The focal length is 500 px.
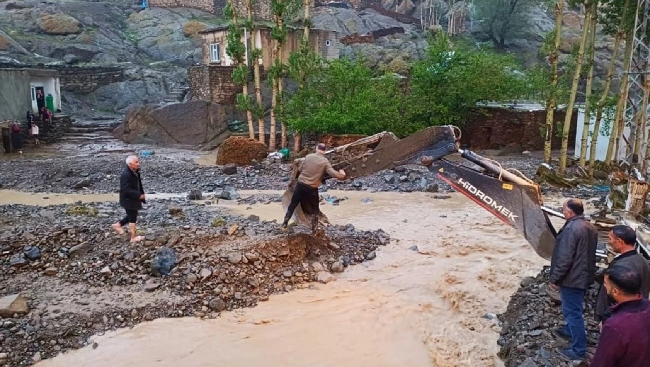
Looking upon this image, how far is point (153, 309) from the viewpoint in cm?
677

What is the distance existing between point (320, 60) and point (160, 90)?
15.0 meters

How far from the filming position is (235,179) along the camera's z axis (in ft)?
52.2

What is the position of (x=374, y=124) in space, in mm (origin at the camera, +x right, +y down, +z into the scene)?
(1913, -2256, 19281)

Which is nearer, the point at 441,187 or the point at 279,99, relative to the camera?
the point at 441,187

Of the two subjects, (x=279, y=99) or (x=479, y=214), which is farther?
(x=279, y=99)

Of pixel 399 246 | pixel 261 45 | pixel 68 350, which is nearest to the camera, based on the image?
pixel 68 350

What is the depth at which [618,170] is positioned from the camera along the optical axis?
12734 millimetres

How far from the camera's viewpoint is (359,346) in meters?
6.22

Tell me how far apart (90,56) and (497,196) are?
110 feet

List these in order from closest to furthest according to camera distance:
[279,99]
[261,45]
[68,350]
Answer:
[68,350]
[279,99]
[261,45]

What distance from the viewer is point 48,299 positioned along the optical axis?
680 cm

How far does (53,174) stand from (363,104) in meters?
10.9

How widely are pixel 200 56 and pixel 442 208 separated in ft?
89.0

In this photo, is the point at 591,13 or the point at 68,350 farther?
the point at 591,13

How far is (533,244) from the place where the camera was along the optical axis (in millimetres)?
5855

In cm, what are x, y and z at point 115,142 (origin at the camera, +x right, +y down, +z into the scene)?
(-987, -194, 2359)

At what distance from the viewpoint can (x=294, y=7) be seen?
19125mm

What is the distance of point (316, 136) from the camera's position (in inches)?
796

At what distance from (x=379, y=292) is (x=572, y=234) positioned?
11.3 feet

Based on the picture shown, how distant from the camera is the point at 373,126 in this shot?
63.3 ft

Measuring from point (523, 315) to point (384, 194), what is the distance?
8.34 metres

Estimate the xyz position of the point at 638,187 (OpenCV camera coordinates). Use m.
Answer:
(5.37, 0.06, 8.59)
